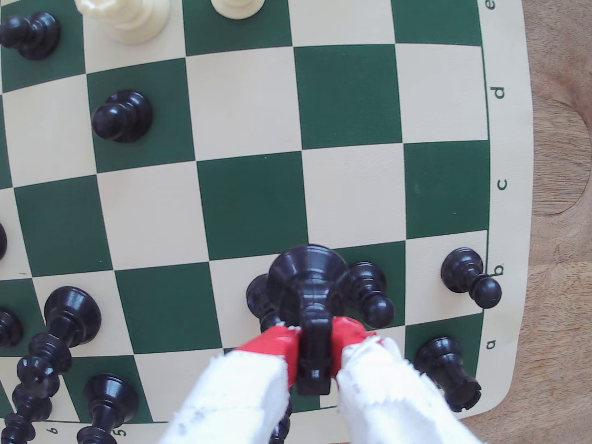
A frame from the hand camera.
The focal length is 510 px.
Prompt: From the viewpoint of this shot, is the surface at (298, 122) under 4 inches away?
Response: No

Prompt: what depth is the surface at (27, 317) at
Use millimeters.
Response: Looks like 180 millimeters.

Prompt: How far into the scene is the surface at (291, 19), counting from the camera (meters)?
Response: Its depth is about 0.166 meters.

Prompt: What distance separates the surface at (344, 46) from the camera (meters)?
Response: Maybe 0.170 meters.

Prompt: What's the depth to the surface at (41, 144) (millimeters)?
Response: Maybe 164 millimeters.

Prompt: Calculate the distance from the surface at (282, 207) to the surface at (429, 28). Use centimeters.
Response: 8.8 centimeters

